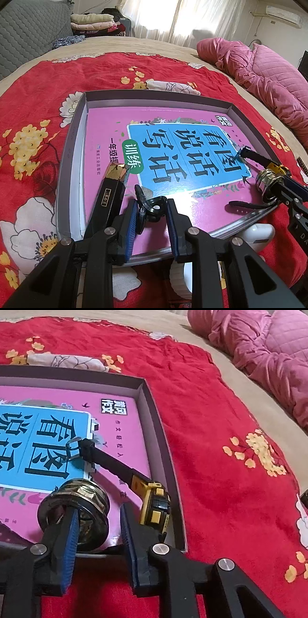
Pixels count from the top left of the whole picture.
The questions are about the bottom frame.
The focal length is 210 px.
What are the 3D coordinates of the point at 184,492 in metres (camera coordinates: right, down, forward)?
(0.030, 0.027, 0.205)

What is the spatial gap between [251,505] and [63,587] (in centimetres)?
21.6

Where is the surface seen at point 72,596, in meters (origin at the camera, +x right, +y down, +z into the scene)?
(-0.047, 0.087, 0.113)

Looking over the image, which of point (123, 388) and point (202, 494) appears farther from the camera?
point (123, 388)

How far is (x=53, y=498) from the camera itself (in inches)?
4.36

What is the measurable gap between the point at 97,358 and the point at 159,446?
230mm

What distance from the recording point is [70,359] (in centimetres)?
29.1

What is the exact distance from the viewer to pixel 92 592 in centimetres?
11.9

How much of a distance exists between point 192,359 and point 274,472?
0.34 m

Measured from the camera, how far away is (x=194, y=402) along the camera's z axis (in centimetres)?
33.9

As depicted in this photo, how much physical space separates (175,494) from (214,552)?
0.07 metres

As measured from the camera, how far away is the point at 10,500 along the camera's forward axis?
0.13m

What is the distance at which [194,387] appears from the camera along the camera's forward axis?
0.37 m

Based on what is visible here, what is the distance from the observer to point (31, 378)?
0.23 meters

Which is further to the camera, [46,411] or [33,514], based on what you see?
[46,411]

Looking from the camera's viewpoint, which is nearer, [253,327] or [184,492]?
[184,492]

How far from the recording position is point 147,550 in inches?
3.16
